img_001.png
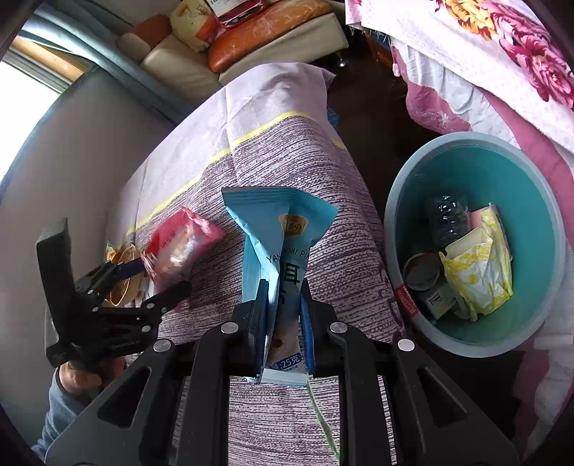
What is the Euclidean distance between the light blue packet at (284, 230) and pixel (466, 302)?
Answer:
0.273 m
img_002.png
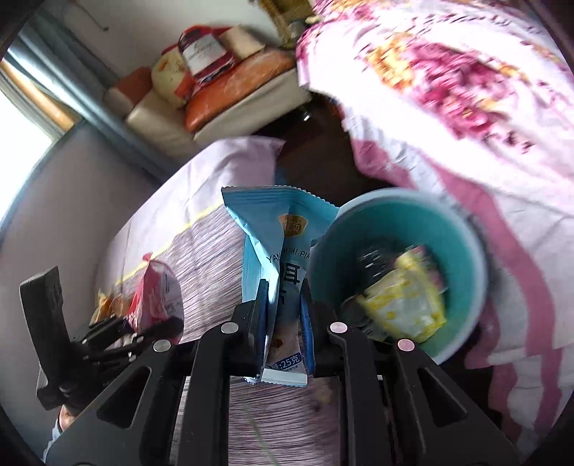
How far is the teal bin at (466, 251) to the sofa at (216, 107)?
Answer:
1.101 m
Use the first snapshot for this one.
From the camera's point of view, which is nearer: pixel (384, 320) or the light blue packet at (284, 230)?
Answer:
The light blue packet at (284, 230)
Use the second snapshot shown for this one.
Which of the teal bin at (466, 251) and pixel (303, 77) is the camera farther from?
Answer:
Pixel (303, 77)
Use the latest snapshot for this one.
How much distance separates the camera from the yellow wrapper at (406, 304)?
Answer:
0.249 m
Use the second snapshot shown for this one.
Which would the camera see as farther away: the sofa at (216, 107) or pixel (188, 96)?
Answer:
Pixel (188, 96)
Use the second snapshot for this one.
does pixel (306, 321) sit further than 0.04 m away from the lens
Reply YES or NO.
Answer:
YES
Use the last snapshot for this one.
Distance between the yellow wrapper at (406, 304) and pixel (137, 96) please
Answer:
1.385 m
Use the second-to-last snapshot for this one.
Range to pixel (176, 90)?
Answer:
0.804 m
